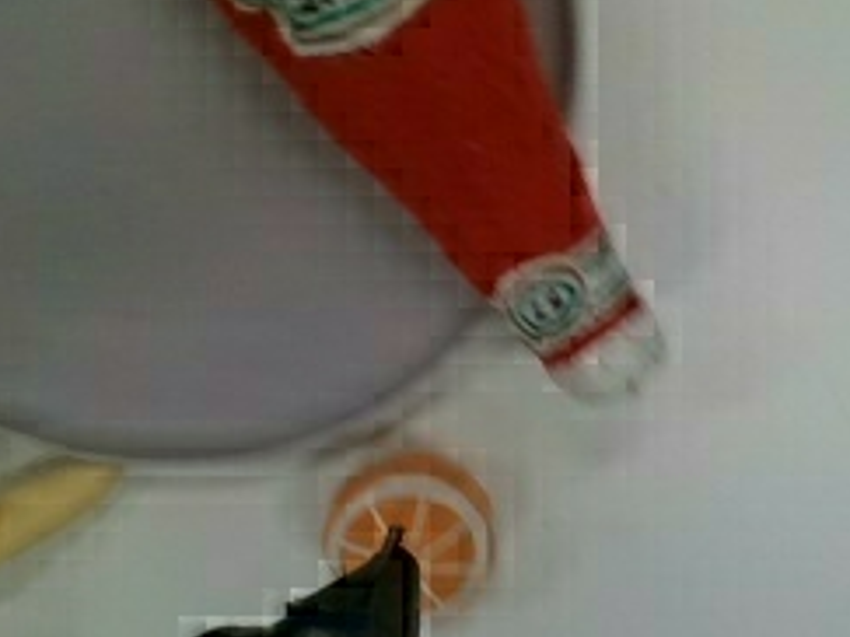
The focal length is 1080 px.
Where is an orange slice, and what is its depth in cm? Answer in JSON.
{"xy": [411, 491], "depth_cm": 31.5}
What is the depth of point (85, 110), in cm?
31.9
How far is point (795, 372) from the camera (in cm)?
32.0
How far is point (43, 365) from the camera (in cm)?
31.8
